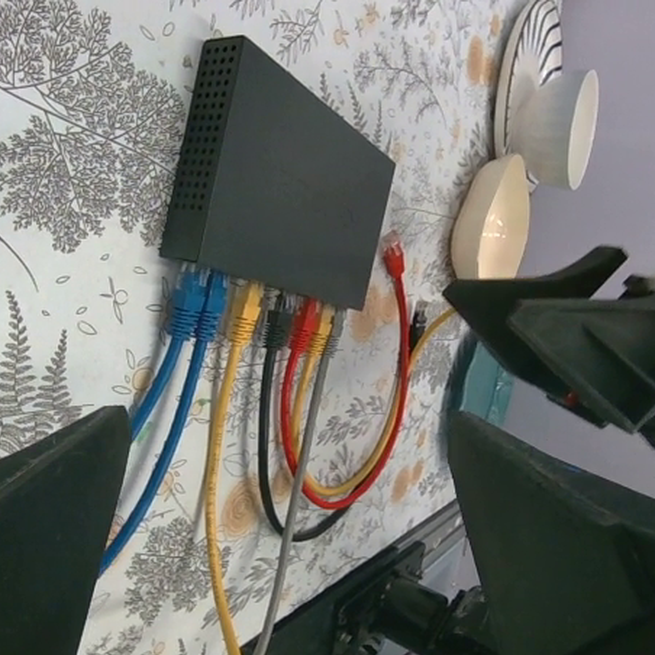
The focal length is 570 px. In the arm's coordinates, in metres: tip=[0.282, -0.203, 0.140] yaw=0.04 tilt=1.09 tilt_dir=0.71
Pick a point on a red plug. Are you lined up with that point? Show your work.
Red plug: pixel (394, 260)
Going straight down, the gripper lands at: (20, 347)
Offset right in the image ~ 0.291 m
Offset up in the image ~ 0.002 m
Image right, in the arm's axes = (cos(yaw), sin(yaw)) = (cos(0.04), sin(0.04)) = (0.999, 0.040)
Image up, in the arm's axes = (-sin(yaw), cos(yaw)) = (-0.040, 0.999)
Move = offset right * image right + offset up * image up = 0.291 * (0.999, 0.040) + 0.002 * (-0.040, 0.999) = (0.291, 0.014) m
Target = tip + move = (0.282, -0.203) + (0.291, 0.014) = (0.573, -0.189) m
Distance to move = sqrt(0.291**2 + 0.014**2) = 0.291 m
Lined up (within 0.02 m)? 0.291 >= 0.02, so no
